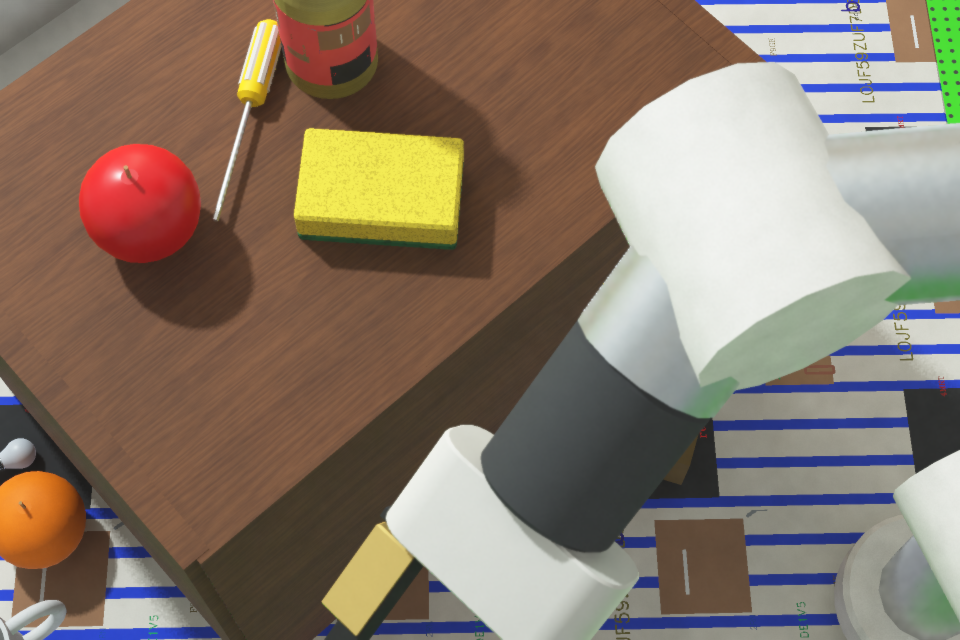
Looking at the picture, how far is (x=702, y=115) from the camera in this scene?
0.58 metres

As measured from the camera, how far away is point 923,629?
1.04 metres

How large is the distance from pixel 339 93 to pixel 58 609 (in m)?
0.42

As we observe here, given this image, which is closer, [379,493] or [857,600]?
[379,493]

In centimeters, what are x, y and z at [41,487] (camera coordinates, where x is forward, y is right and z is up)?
(107.5, -31.2, -11.9)

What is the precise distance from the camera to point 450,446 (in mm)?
648

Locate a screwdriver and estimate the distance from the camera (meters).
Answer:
[253, 87], 0.891 meters

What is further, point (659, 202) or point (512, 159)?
point (512, 159)

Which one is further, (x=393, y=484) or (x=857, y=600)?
(x=857, y=600)

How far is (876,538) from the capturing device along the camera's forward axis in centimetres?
109.5

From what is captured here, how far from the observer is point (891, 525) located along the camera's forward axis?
1.10m

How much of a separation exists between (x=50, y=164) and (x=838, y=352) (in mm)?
626

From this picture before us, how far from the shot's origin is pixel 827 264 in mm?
553

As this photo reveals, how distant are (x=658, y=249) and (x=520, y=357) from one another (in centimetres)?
36.9

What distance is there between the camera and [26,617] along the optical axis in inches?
40.53

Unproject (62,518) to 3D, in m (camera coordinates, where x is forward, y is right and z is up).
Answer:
(1.072, -0.296, -0.141)

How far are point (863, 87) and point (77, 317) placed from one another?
0.73 meters

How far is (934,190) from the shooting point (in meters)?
0.57
